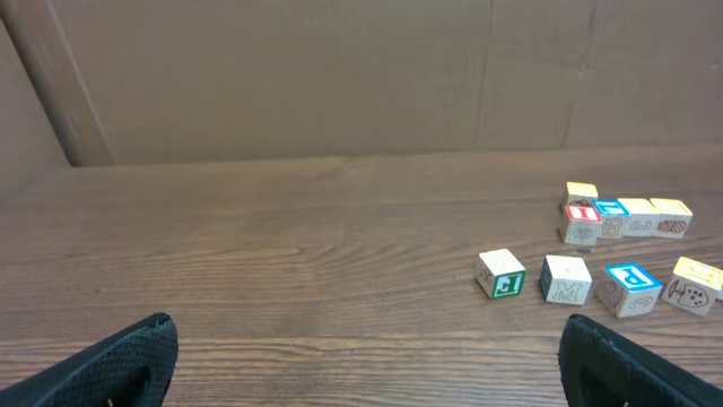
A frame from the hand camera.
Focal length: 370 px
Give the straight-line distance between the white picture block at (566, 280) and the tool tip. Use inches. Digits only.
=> 10.5
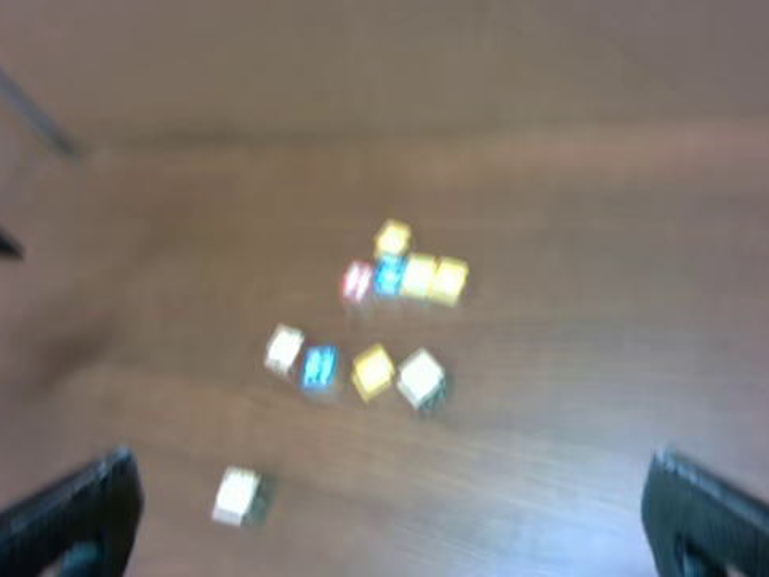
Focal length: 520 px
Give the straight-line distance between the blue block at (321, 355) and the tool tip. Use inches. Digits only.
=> 15.9
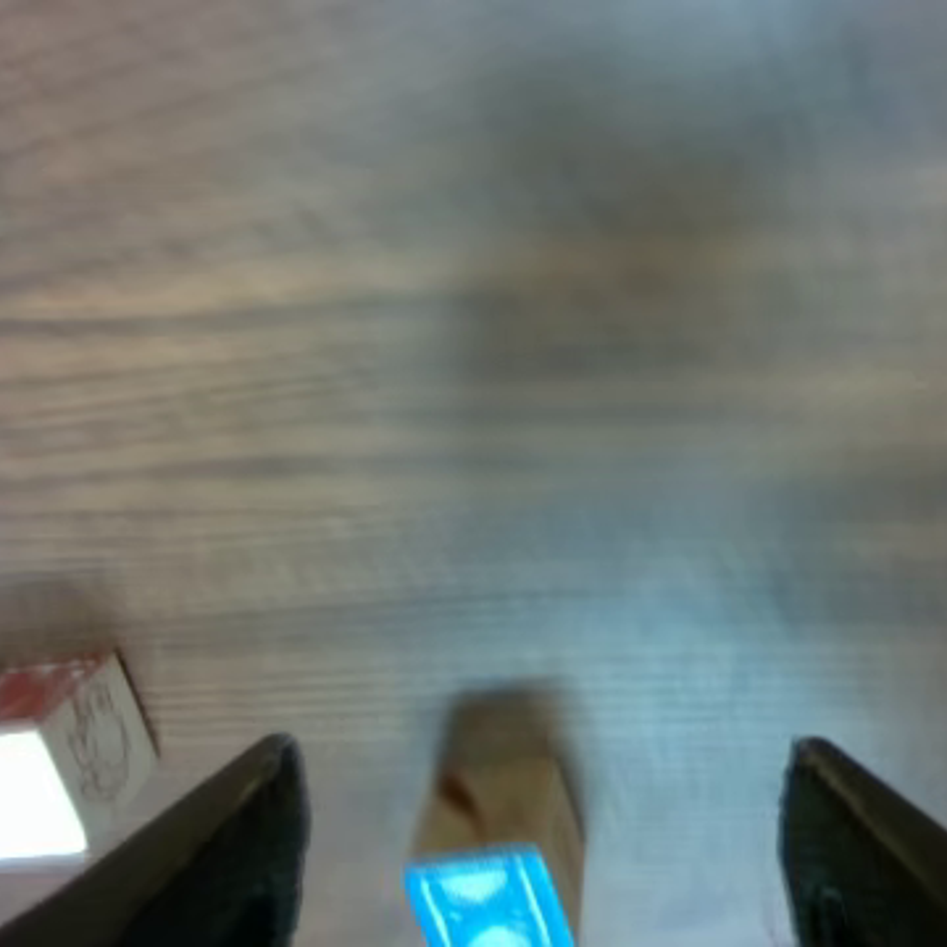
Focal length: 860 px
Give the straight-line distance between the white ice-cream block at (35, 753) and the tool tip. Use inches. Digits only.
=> 5.0
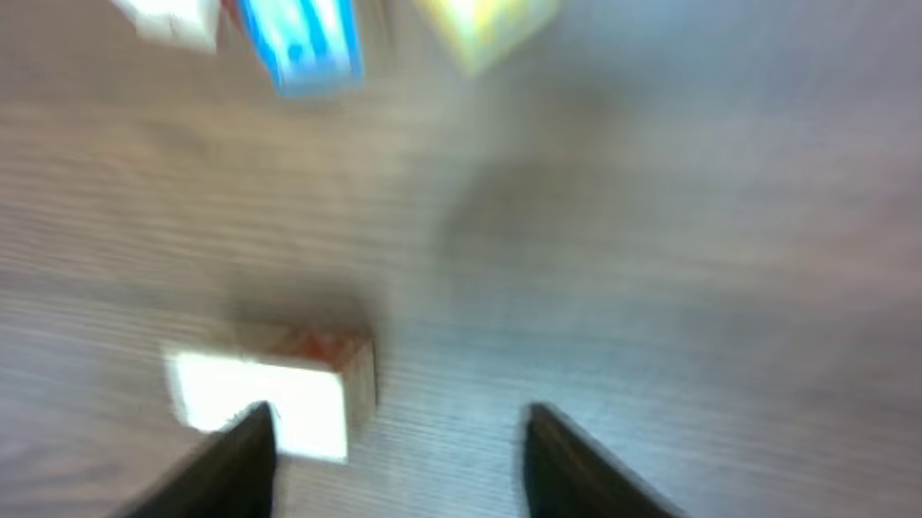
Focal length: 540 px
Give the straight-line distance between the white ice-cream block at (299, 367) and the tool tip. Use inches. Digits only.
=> 3.2
